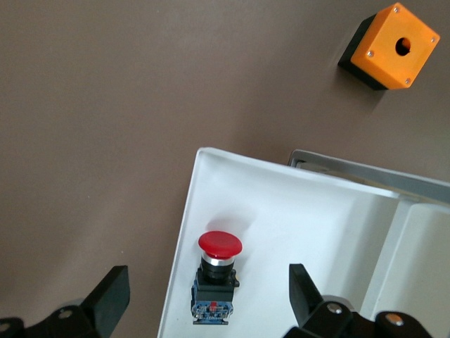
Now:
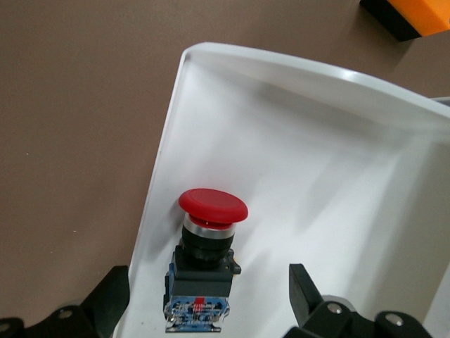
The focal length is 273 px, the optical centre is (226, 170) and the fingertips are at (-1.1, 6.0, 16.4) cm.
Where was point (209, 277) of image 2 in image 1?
[218, 289]
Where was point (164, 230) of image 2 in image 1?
[189, 258]
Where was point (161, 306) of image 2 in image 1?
[189, 307]
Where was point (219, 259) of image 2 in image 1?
[224, 277]
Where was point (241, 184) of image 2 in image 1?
[239, 227]
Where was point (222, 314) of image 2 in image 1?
[228, 312]
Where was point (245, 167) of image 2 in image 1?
[241, 215]
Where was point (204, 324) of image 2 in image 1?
[217, 319]
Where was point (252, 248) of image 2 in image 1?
[249, 268]
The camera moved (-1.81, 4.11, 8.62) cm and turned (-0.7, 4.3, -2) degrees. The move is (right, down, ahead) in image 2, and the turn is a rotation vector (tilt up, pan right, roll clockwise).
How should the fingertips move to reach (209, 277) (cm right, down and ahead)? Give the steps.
In image 1: (218, 289)
Lens distortion: small, but the shift is too small to rely on once the turn is undone
Depth by eye ≈ 14.4 cm
Right of the camera = (x - centre x) * depth / focal length = (209 - 226) * 14.4 / 273 = -0.9 cm
Down from the camera = (y - centre y) * depth / focal length = (277 - 170) * 14.4 / 273 = 5.6 cm
Offset = (right, down, depth) - fingertips = (-0.9, 5.6, 14.4) - (-1.1, 6.0, 16.4) = (0.2, -0.4, -2.0) cm
Is that point where the fingertips would close? yes
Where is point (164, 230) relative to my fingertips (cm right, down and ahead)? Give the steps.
In image 1: (189, 258)
Lens distortion: small
With the camera's turn undone = (189, 258) rotated by (0.7, -4.3, 2) degrees = (165, 254)
Disparity in y = 254 - 230 = 24 px
Pixels from centre = 254 - 170 = 84 px
Depth = (focal length * move down - pixels from centre * move ahead) / disparity = (273 * 4.11 - 84 * 8.62) / 24 = (1122.03 - 724.08) / 24 = 397.95 / 24 = 16.6 cm
Right of the camera = (x - centre x) * depth / focal length = (164 - 226) * 16.6 / 273 = -3.8 cm
Down from the camera = (y - centre y) * depth / focal length = (230 - 170) * 16.6 / 273 = 3.6 cm
Offset = (right, down, depth) - fingertips = (-3.8, 3.6, 16.6) - (-1.1, 6.0, 16.4) = (-2.7, -2.4, 0.2) cm
Is that point where the fingertips would close? no
